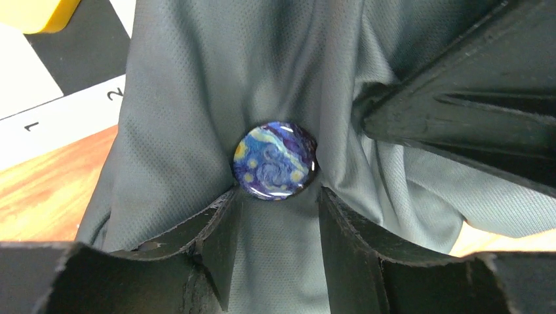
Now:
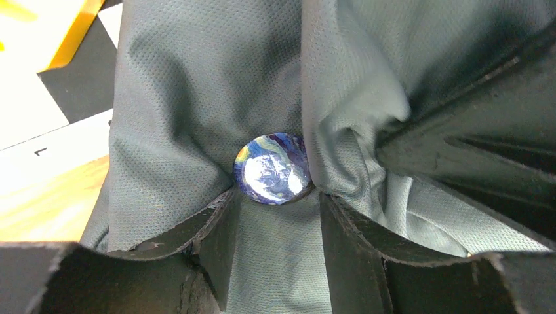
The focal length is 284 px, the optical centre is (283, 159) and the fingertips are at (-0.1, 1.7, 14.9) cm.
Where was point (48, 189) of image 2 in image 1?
[40, 168]
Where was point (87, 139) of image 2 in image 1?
[83, 113]
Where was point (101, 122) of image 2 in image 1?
[99, 94]
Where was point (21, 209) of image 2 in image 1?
[9, 191]
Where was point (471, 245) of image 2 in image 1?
[467, 207]
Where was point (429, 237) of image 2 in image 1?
[429, 204]
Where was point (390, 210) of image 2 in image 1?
[388, 183]
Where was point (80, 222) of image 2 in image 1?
[76, 204]
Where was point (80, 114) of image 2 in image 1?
[75, 85]
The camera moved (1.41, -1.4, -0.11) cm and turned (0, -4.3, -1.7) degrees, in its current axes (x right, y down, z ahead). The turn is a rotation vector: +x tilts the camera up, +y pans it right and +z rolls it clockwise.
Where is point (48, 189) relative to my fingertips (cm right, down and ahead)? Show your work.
Match in image 1: (40, 168)
Lens distortion: small
Corrected for the turn = (40, 168) rotated by (0, 4.3, 1.7) degrees = (75, 161)
Shift in y = 161 - 189 = -28 px
Pixels from centre = 161 - 159 = 2 px
Depth = (focal length · move down - pixels from centre · move ahead) / shift = (284 · (-1.4) - 2 · (-0.11)) / (-28) = (-397.6 - (-0.22)) / (-28) = -397.38 / (-28) = 14.2 cm
Right of the camera ≈ -11.9 cm
Down from the camera ≈ 1.5 cm
From the fingertips = (right, down, depth) - fingertips = (-11.9, 1.5, 14.2) - (-0.1, 1.7, 14.9) = (-11.8, -0.2, -0.7) cm
Between the fingers? no
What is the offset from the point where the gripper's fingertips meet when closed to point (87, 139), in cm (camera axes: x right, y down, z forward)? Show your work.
Match in image 1: (83, 113)
Lens distortion: small
Corrected for the turn = (83, 113) rotated by (0, 4.3, 1.7) degrees = (115, 110)
Shift in y = 110 - 139 = -29 px
Pixels from centre = 110 - 159 = -49 px
Depth = (focal length · move down - pixels from centre · move ahead) / shift = (284 · (-1.4) - (-49) · (-0.11)) / (-29) = (-397.6 - 5.39) / (-29) = -402.99 / (-29) = 13.9 cm
Right of the camera = (x - centre x) · depth / focal length = (87 - 283) · 13.9 / 284 = -9.6 cm
Down from the camera = (y - centre y) · depth / focal length = (139 - 159) · 13.9 / 284 = -1.0 cm
From the fingertips = (right, down, depth) - fingertips = (-9.6, -1.0, 13.9) - (-0.1, 1.7, 14.9) = (-9.5, -2.7, -1.0) cm
Between the fingers? no
